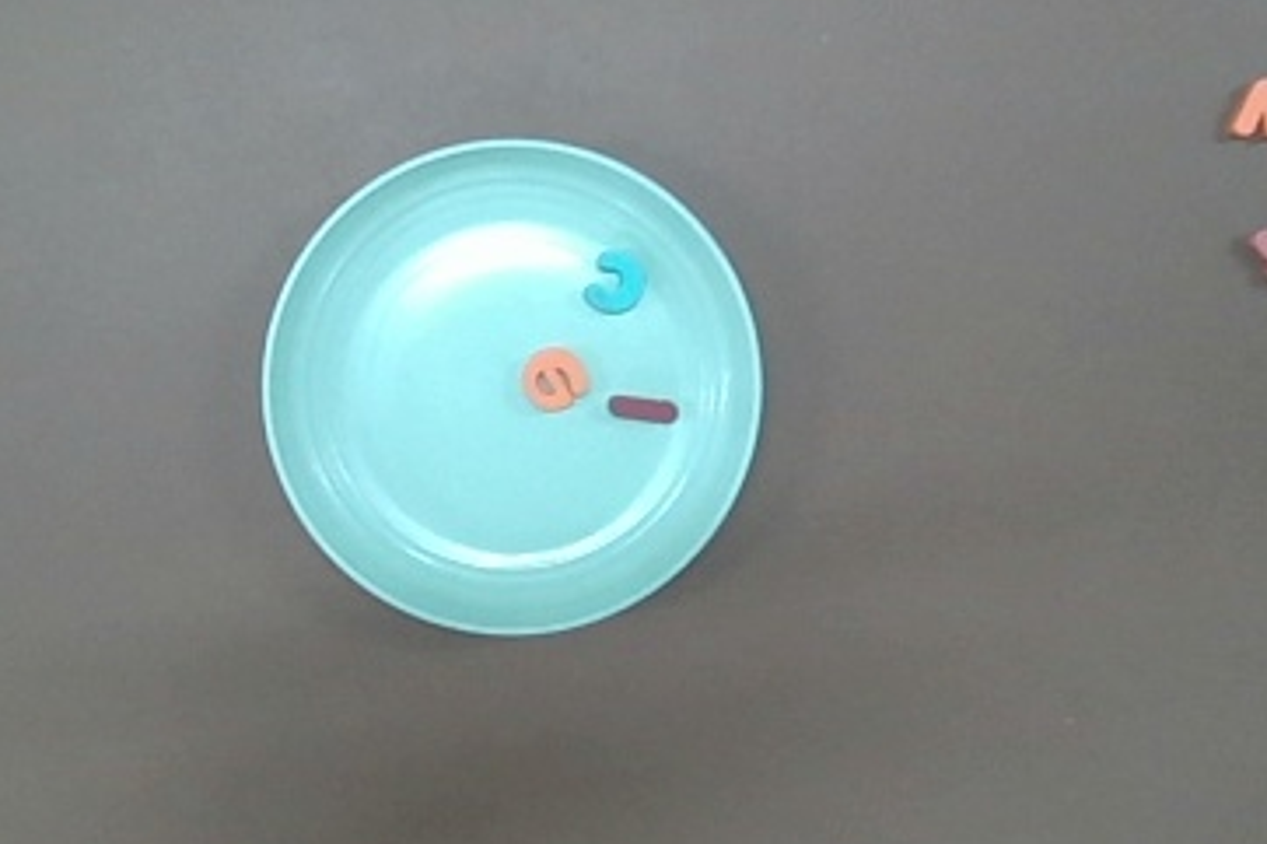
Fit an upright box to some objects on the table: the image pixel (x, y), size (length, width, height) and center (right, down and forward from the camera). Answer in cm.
- mint green plate: [512, 386]; [19.2, 19.1, 2.1]; [-4.8, -1.4, 54.9] cm

